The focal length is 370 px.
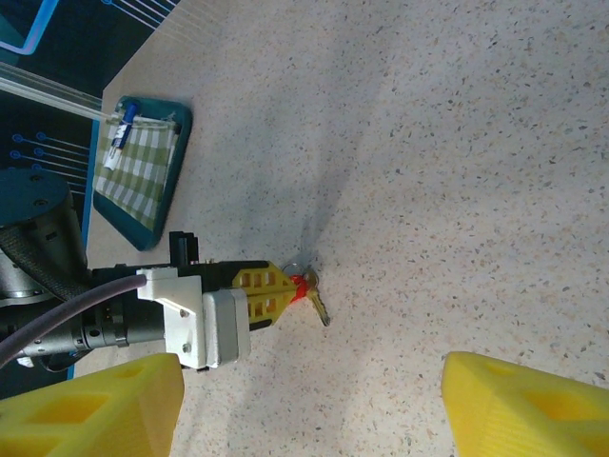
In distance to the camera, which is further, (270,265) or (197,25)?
(197,25)

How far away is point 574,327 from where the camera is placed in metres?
0.192

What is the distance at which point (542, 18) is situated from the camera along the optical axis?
0.224 m

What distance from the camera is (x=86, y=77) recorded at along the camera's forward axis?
801 mm

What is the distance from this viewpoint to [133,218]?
0.578 metres

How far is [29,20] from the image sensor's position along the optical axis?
65.1cm

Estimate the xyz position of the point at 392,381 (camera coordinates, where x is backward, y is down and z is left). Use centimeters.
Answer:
(-25.7, 10.3, -6.0)

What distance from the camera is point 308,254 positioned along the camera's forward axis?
1.079 feet

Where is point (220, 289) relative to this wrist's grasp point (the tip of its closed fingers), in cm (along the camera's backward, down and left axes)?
(-12.0, -0.2, 5.0)

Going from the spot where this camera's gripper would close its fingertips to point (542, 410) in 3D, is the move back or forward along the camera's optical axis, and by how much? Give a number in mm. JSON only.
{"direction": "back", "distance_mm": 21}

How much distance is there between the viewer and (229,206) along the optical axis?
1.389ft

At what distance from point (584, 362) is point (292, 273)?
218mm

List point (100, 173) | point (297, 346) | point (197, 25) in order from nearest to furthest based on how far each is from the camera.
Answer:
point (297, 346)
point (197, 25)
point (100, 173)

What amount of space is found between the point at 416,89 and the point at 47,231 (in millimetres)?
263

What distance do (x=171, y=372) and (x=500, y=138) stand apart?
229mm

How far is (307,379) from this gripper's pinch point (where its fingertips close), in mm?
233

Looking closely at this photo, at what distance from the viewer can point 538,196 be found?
212mm

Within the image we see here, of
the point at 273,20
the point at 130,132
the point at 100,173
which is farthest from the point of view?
the point at 100,173

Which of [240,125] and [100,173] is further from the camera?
[100,173]

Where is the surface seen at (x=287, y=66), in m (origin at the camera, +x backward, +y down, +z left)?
(-0.389, -0.174, 0.019)

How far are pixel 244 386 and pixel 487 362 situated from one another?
0.321 meters

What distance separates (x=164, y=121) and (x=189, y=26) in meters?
0.156

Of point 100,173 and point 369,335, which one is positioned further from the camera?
point 100,173

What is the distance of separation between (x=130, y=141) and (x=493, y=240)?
61.4 cm

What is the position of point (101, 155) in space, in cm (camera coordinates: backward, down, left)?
(-71.3, -14.8, 39.4)

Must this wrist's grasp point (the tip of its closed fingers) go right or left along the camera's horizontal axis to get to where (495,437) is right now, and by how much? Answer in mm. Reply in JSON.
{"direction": "right", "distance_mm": 34}

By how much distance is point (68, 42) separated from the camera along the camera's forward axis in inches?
27.53
